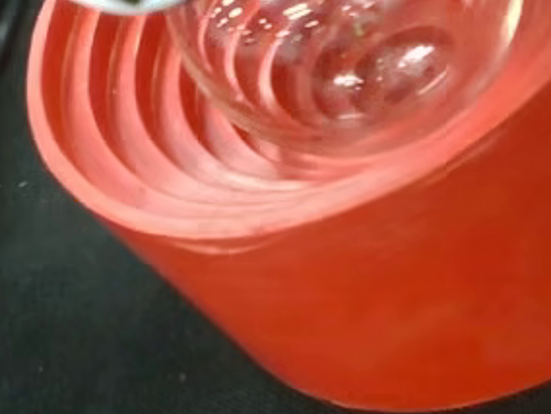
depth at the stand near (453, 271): 14 cm
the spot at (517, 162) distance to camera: 13 cm
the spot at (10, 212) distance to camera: 24 cm
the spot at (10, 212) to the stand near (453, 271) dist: 12 cm
